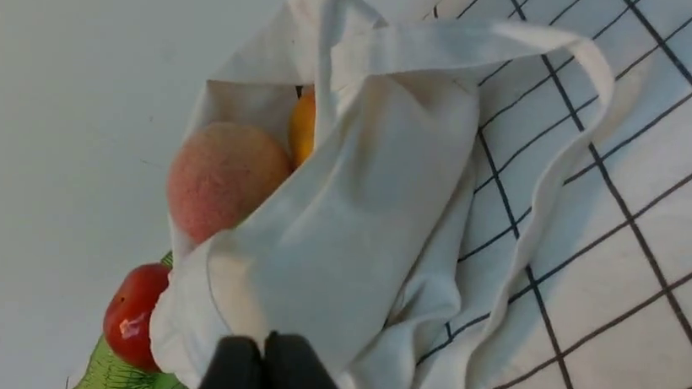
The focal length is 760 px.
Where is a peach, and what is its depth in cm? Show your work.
Position in the image: (221, 175)
Endpoints: (169, 208), (277, 140)
Apparent size = √((277 − 169)² + (208 − 140)²) = 128 px
Physical size ≈ 7.3 cm
Distance from the camera = focal length × physical size ÷ apparent size = 760 × 7.3 ÷ 128 = 43.3 cm
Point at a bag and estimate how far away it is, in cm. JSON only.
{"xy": [357, 230], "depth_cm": 34.2}
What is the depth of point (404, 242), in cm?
35.4
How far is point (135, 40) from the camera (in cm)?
59.3
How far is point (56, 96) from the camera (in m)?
0.624
